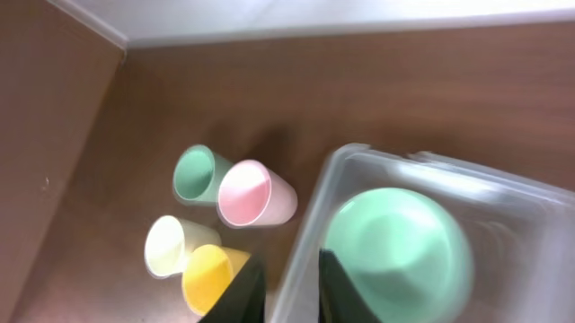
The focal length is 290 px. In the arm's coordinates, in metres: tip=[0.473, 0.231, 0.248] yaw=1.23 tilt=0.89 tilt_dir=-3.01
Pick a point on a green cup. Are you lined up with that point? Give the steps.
Green cup: pixel (202, 166)
Spot straight below the gripper: (399, 264)
Offset right in the picture ≈ -0.251 m
Offset up in the picture ≈ 0.133 m
Picture right, in the arm's axes = (cos(yaw), sin(yaw)) = (cos(1.23), sin(1.23)) = (0.334, 0.942)
Picture up, in the arm's axes = (-sin(yaw), cos(yaw)) = (-0.942, 0.334)
Move = offset right · picture right + offset up · picture up = -0.251 · (0.334, 0.942) + 0.133 · (-0.942, 0.334) = (-0.209, -0.192) m
Goal = tip + move = (0.473, 0.231) + (-0.209, -0.192) = (0.264, 0.039) m
Distance to move = √((-0.209)² + (-0.192)²) = 0.284 m
Lined up (within 0.02 m)? 0.284 ≥ 0.02, so no
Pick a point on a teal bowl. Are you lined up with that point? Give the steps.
Teal bowl: pixel (396, 240)
Spot straight below the gripper: (399, 264)
Offset right in the picture ≈ 0.000 m
Offset up in the picture ≈ 0.022 m
Picture right, in the arm's axes = (cos(yaw), sin(yaw)) = (cos(1.23), sin(1.23)) = (0.334, 0.942)
Picture up, in the arm's axes = (-sin(yaw), cos(yaw)) = (-0.942, 0.334)
Move = offset right · picture right + offset up · picture up = 0.000 · (0.334, 0.942) + 0.022 · (-0.942, 0.334) = (-0.021, 0.007) m
Goal = tip + move = (0.473, 0.231) + (-0.021, 0.007) = (0.452, 0.238) m
Distance to move = √((-0.021)² + 0.007²) = 0.022 m
Lined up (within 0.02 m)? 0.022 ≥ 0.02, so no
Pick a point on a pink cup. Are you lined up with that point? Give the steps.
Pink cup: pixel (256, 196)
Spot straight below the gripper: (399, 264)
Offset right in the picture ≈ -0.165 m
Offset up in the picture ≈ 0.084 m
Picture right, in the arm's axes = (cos(yaw), sin(yaw)) = (cos(1.23), sin(1.23)) = (0.334, 0.942)
Picture up, in the arm's axes = (-sin(yaw), cos(yaw)) = (-0.942, 0.334)
Move = offset right · picture right + offset up · picture up = -0.165 · (0.334, 0.942) + 0.084 · (-0.942, 0.334) = (-0.134, -0.127) m
Goal = tip + move = (0.473, 0.231) + (-0.134, -0.127) = (0.339, 0.104) m
Distance to move = √((-0.134)² + (-0.127)²) = 0.185 m
Lined up (within 0.02 m)? 0.185 ≥ 0.02, so no
